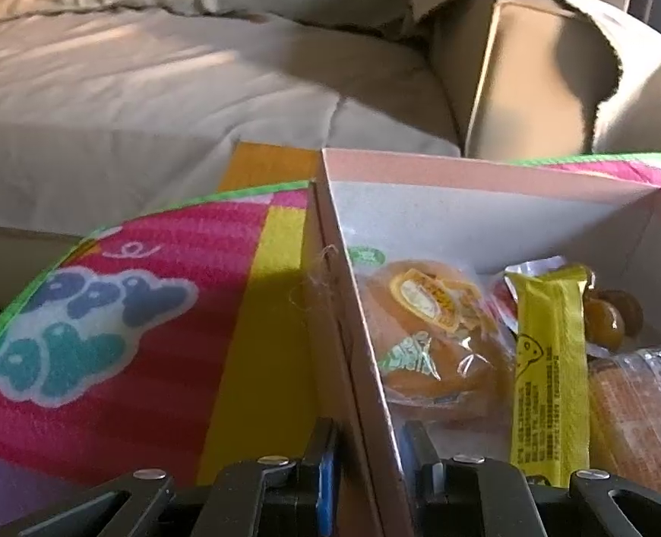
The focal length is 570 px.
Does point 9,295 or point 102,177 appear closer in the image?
point 102,177

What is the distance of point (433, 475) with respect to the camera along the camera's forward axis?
0.10 meters

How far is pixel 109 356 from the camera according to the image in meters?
0.22

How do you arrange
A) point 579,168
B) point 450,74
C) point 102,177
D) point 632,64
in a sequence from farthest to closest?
1. point 450,74
2. point 102,177
3. point 632,64
4. point 579,168

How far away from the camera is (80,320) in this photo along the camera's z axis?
0.769 feet

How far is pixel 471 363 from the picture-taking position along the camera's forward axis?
0.20 metres

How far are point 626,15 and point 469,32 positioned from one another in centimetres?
22.9

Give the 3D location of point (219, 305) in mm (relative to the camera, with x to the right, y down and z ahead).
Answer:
(-51, 17, 256)

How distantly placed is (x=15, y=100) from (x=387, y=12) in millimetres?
777

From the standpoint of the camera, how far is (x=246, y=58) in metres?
0.84

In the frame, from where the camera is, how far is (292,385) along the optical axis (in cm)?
22.2

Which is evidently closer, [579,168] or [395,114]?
[579,168]

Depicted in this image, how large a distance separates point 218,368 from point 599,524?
0.18 metres

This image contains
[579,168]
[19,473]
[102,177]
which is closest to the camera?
[19,473]

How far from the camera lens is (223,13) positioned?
3.758ft

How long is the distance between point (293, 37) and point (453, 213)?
81.5 centimetres

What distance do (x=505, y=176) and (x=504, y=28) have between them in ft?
1.41

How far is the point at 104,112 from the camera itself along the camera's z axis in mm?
679

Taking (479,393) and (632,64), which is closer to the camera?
(479,393)

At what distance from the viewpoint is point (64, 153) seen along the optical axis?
2.226 feet

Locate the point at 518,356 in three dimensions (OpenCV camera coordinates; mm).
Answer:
(67, 31, 193)

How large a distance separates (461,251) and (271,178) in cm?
15.5

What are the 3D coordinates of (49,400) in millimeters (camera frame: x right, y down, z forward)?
(-109, 49, 196)
